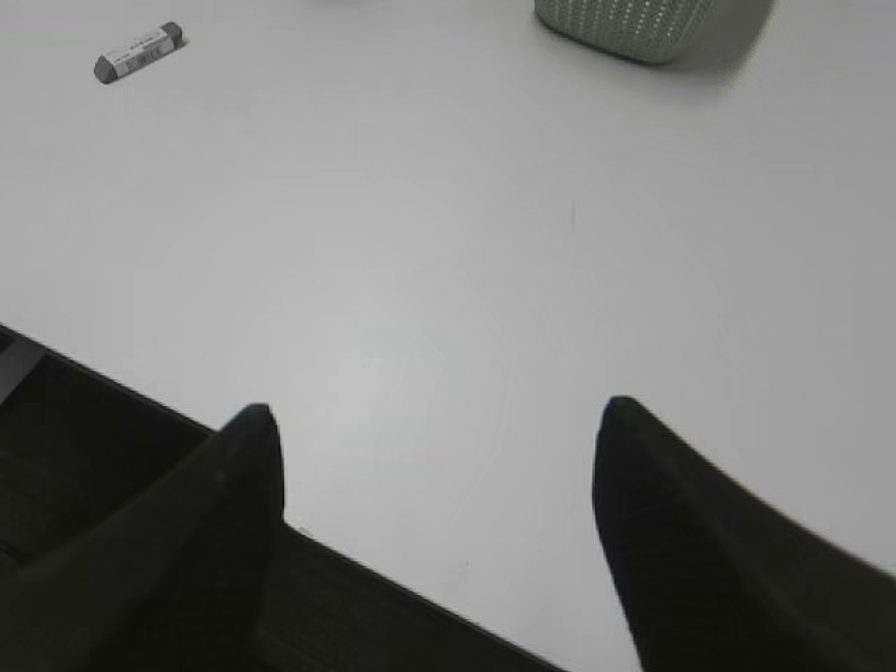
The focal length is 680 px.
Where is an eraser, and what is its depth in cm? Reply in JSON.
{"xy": [139, 52], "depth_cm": 46.8}
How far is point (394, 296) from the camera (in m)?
0.39
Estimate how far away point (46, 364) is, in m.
1.15
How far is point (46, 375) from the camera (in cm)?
113.8
